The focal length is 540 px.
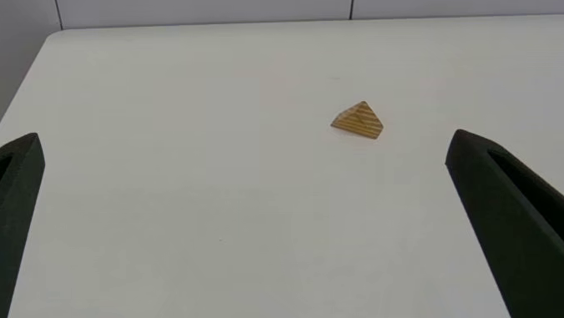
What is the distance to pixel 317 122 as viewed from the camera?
56.2cm

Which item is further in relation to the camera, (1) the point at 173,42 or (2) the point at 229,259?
(1) the point at 173,42

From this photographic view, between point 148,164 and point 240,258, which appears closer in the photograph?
point 240,258

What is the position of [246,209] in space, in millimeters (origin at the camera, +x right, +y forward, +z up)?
(-32, 457, -43)

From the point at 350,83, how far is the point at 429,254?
0.827ft

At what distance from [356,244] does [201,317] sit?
0.451 ft

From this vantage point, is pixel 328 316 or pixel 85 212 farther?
pixel 85 212

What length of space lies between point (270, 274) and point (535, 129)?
0.33m

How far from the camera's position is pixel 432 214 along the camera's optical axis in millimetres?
466

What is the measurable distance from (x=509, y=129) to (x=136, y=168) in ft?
1.21

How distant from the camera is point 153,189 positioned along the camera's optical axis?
46.8 centimetres

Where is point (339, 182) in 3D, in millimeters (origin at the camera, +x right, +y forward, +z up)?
(49, 491, -21)

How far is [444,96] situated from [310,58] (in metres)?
0.16

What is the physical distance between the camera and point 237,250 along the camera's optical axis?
42.1 centimetres

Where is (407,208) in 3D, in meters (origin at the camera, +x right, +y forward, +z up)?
(0.104, 0.471, -0.042)

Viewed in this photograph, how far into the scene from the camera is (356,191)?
0.48 meters

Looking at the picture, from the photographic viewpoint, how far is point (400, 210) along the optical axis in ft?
1.53

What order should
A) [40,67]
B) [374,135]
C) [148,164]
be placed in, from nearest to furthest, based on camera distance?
[148,164] < [374,135] < [40,67]

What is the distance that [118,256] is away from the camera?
1.336 ft

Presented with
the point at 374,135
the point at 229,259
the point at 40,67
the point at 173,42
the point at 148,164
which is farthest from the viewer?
the point at 173,42

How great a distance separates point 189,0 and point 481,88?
0.37 meters

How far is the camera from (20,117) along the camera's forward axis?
540 mm

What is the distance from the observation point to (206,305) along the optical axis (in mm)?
379
